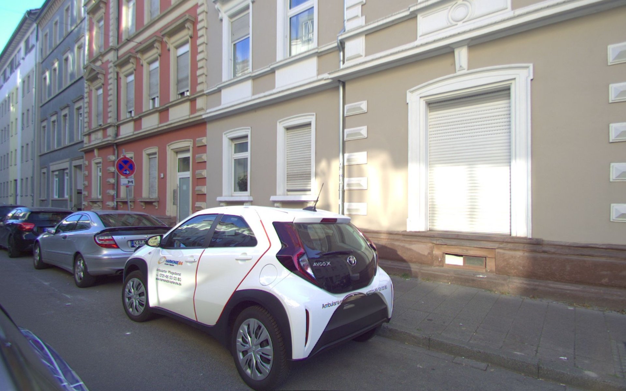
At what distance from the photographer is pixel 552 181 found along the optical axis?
487cm

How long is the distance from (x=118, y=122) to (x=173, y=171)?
5.07 metres

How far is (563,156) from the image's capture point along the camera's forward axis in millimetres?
4820

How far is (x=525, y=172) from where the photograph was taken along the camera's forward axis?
512 cm

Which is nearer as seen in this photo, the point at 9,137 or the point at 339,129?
the point at 339,129

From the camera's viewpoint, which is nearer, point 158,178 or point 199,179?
point 199,179

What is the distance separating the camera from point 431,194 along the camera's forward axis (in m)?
6.25

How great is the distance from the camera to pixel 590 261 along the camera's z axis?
14.7 feet

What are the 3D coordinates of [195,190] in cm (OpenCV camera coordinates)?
(-383, -15, 1104)

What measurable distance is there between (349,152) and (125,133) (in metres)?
12.2

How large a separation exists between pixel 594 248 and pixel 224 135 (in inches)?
359

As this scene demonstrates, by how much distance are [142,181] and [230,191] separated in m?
5.74

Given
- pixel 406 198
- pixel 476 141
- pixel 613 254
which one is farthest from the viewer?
pixel 406 198

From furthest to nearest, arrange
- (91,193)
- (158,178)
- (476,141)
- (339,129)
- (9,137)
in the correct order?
1. (9,137)
2. (91,193)
3. (158,178)
4. (339,129)
5. (476,141)

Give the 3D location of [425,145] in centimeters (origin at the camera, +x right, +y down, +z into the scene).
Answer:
(223, -91, 614)

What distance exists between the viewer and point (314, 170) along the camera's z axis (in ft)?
26.3

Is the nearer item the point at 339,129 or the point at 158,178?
the point at 339,129

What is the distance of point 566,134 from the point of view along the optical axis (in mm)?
4785

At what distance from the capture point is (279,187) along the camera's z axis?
28.6ft

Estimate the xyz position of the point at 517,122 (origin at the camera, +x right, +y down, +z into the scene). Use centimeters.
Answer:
(335, -112, 521)

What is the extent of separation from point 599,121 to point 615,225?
56.2 inches

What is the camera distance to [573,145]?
4.72m

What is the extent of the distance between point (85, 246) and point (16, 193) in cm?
3319
